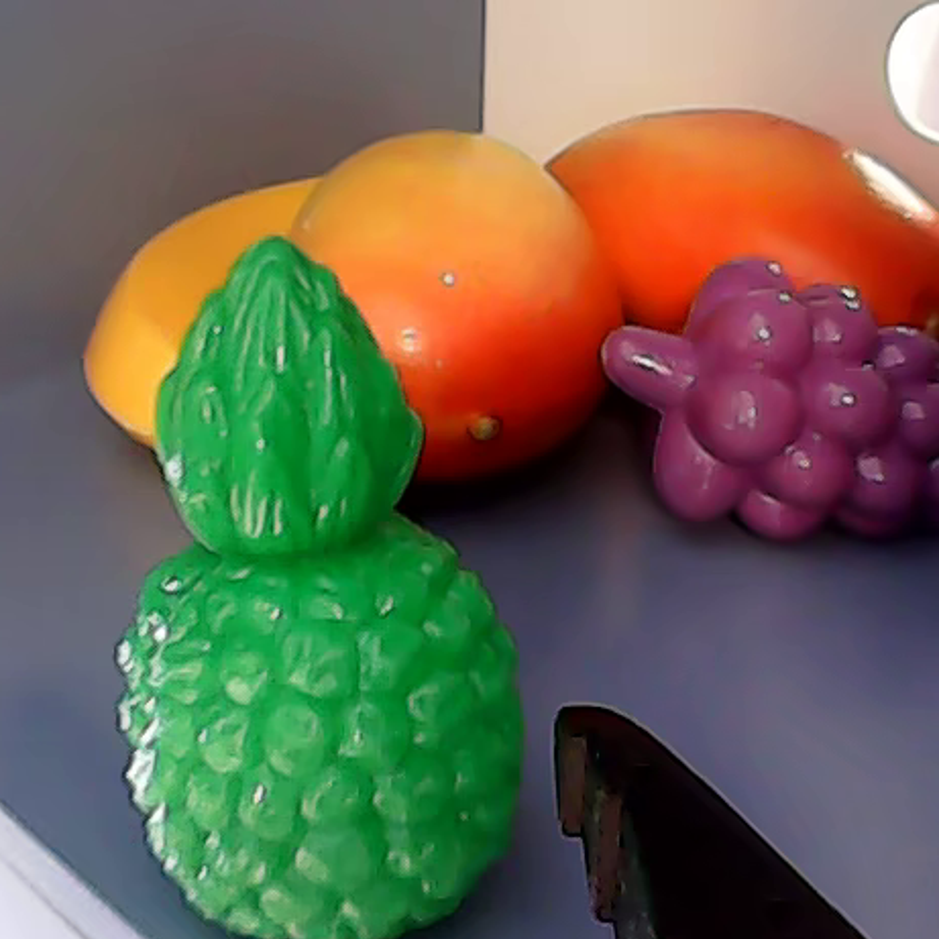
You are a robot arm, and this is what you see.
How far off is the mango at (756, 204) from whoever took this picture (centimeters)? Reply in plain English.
The mango at (756, 204) is at a depth of 26.2 cm.

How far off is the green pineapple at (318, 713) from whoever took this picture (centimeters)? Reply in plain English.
The green pineapple at (318, 713) is at a depth of 12.4 cm.

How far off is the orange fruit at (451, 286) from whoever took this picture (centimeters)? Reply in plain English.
The orange fruit at (451, 286) is at a depth of 21.7 cm.

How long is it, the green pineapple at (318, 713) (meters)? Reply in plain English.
The maximum extent of the green pineapple at (318, 713) is roughly 0.063 m.

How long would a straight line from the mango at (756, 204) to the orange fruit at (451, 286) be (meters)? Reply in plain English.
The real-world distance between the mango at (756, 204) and the orange fruit at (451, 286) is approximately 0.079 m.

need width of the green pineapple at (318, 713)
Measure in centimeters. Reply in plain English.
The green pineapple at (318, 713) is roughly 3.6 cm across.

